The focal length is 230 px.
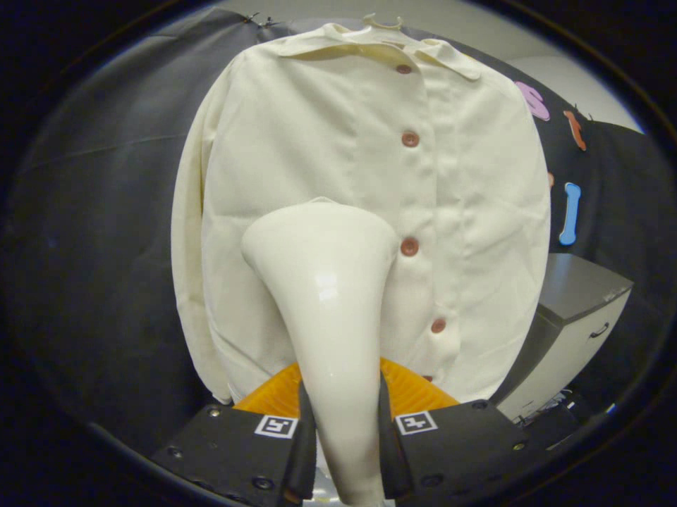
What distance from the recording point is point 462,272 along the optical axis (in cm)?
18.2

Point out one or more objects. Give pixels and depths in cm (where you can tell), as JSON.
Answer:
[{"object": "shirt", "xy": [373, 179], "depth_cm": 17.3}, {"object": "hanger", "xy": [381, 27]}]

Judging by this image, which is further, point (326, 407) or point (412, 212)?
point (412, 212)

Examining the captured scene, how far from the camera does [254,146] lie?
16.8 cm

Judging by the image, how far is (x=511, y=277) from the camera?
0.183 metres

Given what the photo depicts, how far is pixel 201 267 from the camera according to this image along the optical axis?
0.210 metres

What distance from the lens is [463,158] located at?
0.549ft

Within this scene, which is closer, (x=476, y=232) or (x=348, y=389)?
(x=348, y=389)

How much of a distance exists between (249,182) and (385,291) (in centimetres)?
15.3

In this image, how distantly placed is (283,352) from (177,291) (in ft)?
0.456

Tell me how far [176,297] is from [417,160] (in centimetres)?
28.6

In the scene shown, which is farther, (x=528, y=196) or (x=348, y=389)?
(x=528, y=196)

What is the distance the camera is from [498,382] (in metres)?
0.197

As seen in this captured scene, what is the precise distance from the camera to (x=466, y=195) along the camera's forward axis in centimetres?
17.4

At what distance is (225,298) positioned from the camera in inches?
7.42

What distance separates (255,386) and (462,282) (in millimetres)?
238

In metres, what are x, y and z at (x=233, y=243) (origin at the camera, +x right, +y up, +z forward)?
(-0.088, 0.011, 0.181)

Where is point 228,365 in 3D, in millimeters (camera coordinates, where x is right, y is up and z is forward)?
(-117, -132, 194)
